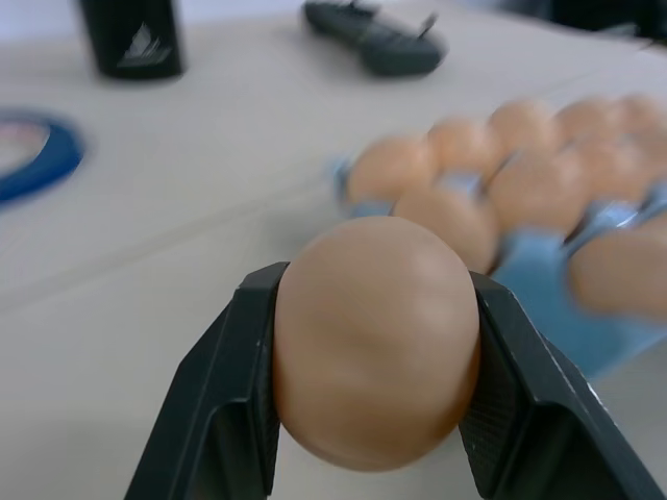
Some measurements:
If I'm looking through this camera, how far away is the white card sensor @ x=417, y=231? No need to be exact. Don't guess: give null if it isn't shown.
null

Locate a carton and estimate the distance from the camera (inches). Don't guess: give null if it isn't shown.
x=563, y=275, 6 inches

